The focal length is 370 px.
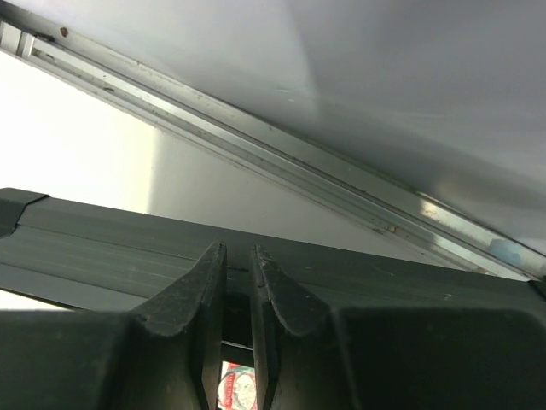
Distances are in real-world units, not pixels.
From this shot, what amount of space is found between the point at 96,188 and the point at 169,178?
0.09 m

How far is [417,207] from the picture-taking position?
38.1 centimetres

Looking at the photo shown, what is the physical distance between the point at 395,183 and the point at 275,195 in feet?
0.40

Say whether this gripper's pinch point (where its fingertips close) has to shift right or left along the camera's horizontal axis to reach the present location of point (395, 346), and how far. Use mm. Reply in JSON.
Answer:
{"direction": "right", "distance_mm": 26}

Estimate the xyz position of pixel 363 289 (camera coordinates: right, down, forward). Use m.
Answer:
(0.038, 0.036, 0.159)

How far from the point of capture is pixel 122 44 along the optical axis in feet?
1.16

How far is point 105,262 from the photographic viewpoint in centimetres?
16.0

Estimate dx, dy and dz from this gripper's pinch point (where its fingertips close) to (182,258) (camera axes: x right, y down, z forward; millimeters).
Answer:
(-26, 6, 14)

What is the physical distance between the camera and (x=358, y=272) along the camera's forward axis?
0.17 meters

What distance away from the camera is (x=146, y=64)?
1.230 ft

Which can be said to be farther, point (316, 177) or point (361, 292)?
point (316, 177)

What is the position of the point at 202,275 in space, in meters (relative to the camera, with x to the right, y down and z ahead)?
(-0.020, 0.020, 0.105)

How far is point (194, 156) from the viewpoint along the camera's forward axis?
0.37 meters

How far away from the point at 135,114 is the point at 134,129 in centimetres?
1.6

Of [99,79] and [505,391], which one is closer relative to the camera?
[505,391]

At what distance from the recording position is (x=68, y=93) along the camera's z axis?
37.1cm

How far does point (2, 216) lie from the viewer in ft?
0.56

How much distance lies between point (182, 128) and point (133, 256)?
0.757 feet

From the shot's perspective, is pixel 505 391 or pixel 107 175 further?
pixel 107 175

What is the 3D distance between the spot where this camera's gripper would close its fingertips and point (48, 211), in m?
0.10

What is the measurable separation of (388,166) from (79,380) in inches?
13.45

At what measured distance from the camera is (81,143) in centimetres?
38.1

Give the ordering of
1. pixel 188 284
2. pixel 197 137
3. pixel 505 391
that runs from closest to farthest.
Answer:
pixel 505 391
pixel 188 284
pixel 197 137

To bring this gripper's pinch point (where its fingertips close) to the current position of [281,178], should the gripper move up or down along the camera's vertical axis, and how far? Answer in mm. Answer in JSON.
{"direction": "up", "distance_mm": 44}

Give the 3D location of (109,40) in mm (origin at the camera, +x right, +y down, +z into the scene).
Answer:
(-164, -165, 357)

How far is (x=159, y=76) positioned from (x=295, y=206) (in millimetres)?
196

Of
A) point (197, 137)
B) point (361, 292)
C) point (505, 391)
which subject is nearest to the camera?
point (505, 391)
